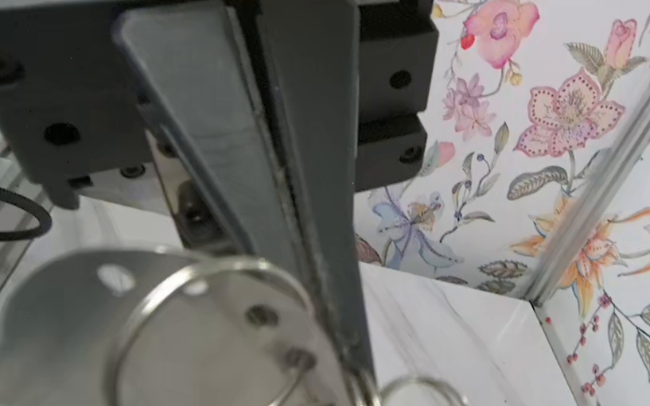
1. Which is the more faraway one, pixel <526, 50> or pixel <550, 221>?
Pixel <550, 221>
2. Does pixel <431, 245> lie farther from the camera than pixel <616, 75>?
Yep
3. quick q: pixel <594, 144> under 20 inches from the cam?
Nope
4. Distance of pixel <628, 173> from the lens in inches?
Approximately 30.8 inches
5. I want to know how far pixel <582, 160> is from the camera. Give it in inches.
Approximately 31.7 inches
